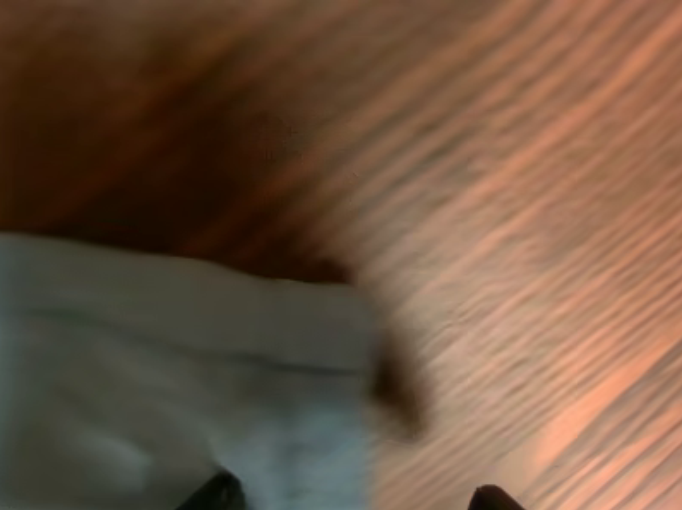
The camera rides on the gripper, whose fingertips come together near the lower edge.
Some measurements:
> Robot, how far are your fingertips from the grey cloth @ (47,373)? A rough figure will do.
About 5 cm
